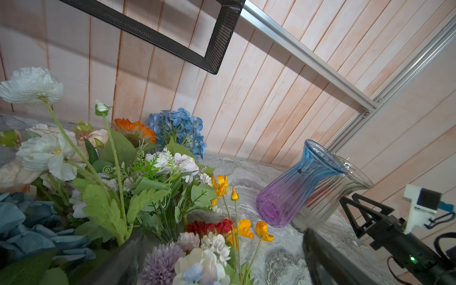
### For a person standing where the camera is and facing the same way, which hand, left or right, is farther from the leaf at (57, 273)?
right

### If the gripper traveled in a straight line from the camera to each object, which trip would be longer, the leaf at (57, 273) or the green stem at (121, 187)?
the green stem

### If the camera fired its flash, would the leaf at (57, 273) catch less of that light than the green stem at (121, 187)?
no

### Which of the gripper's sides, left or right, faces away from the green stem at (121, 187) from the wrist camera's view?
right

